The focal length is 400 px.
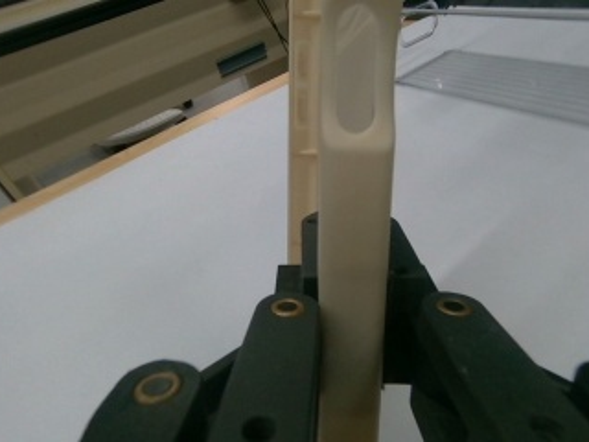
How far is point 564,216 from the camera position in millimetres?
213

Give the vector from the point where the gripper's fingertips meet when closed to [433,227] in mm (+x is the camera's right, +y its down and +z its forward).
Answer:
(69, -4, 119)

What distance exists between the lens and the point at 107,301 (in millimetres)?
253

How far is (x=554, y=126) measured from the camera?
28.1 cm

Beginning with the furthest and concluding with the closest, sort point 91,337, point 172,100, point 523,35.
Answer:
point 172,100 → point 523,35 → point 91,337

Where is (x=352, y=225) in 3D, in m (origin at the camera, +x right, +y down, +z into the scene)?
(0.010, 0.001, 0.067)

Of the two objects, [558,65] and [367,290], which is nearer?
[367,290]

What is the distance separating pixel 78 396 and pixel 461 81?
37.9 centimetres

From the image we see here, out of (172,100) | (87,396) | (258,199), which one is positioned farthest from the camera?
(172,100)

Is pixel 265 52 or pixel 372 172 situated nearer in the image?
pixel 372 172

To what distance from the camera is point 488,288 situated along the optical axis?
0.19m

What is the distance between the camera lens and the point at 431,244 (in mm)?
222

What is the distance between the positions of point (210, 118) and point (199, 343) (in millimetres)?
368

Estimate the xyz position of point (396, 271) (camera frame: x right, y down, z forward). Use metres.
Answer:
(0.021, 0.011, 0.083)

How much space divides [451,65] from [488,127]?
13.3cm

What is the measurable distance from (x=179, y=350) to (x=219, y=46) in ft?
4.76

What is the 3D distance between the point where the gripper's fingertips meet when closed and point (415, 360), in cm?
4.2

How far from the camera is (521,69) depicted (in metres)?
0.36

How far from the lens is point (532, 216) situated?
219mm

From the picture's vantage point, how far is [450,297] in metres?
0.07

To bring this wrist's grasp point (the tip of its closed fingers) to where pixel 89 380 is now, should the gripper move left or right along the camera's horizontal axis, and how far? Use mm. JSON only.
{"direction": "left", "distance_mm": 119}

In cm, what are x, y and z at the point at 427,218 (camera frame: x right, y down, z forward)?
(8.1, -0.2, 24.0)

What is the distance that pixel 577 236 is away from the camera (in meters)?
0.20

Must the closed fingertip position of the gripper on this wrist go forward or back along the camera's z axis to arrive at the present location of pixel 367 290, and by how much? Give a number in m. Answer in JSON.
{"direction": "back", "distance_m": 0.043}

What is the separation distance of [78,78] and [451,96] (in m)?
1.26

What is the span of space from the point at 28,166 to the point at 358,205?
59.01 inches

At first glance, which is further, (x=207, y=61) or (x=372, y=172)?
(x=207, y=61)
